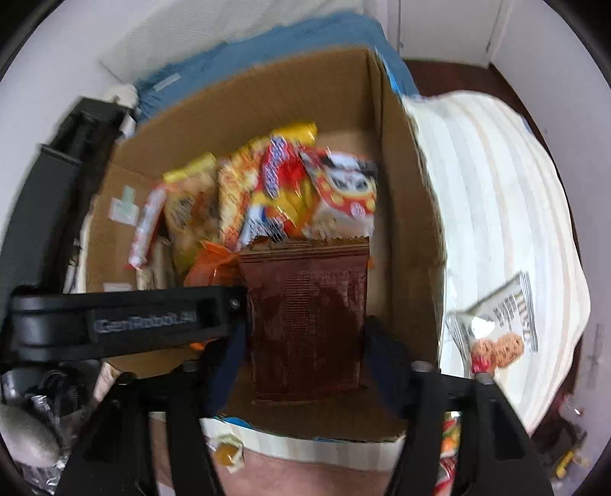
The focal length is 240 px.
point (442, 235) depth value: 100 mm
dist point (474, 161) to point (442, 235): 159 mm
far object point (393, 240) vs point (143, 200): Point (143, 200)
point (474, 161) range from camera: 174 mm
estimated 3D distance, point (225, 150) to point (477, 131): 295 mm
